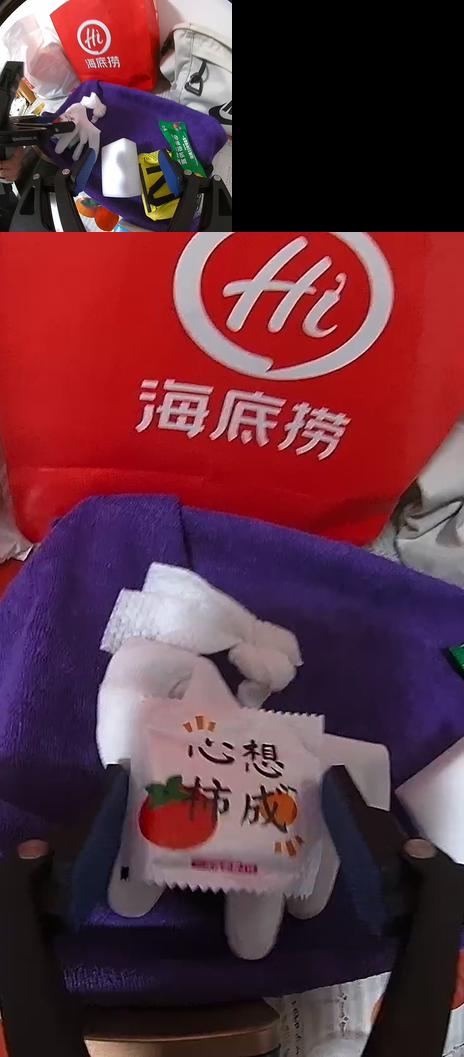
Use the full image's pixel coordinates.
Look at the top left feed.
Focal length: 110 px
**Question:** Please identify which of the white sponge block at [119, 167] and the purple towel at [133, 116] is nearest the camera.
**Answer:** The white sponge block

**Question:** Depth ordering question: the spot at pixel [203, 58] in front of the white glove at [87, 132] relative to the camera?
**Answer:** Yes

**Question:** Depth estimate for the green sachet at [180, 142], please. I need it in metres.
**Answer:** 0.145 metres

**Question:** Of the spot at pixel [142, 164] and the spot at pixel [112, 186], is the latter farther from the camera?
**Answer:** No

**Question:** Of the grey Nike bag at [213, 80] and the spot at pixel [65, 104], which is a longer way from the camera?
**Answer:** The spot at pixel [65, 104]

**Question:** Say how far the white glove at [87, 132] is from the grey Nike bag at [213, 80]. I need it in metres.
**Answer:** 0.237 metres

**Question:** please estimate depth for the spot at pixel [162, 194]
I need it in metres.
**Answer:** 0.105 metres

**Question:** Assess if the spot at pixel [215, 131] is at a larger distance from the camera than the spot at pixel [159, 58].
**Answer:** No

